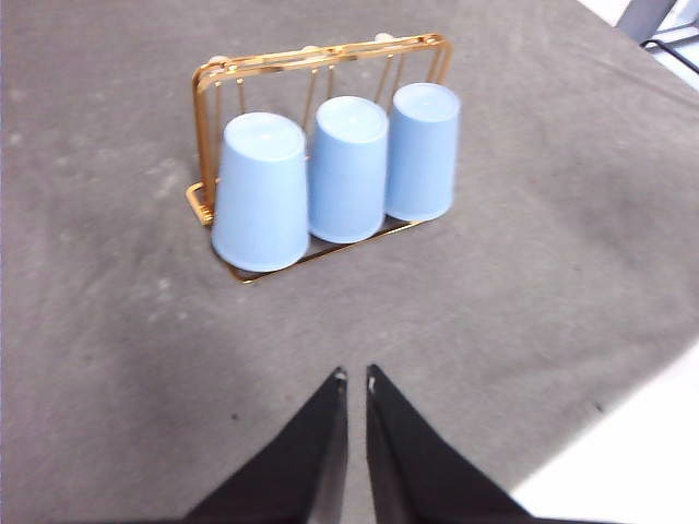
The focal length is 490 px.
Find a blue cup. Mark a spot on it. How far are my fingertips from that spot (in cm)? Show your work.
Where the fingertips would meet: at (361, 381), depth ≈ 12.3 cm
Blue cup: at (260, 218), depth ≈ 37.5 cm
Ahead = object depth - fingertip depth = 37.5 - 12.3 = 25.2 cm
Right of the fingertips ≈ -7.5 cm
Down from the fingertips ≈ -6.3 cm
Total distance = √(ahead² + right² + down²) = √(25.2² + (-7.5)² + (-6.3)²) = 27.0 cm
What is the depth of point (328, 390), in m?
0.11
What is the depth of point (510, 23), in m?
0.86
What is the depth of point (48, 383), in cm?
37.2
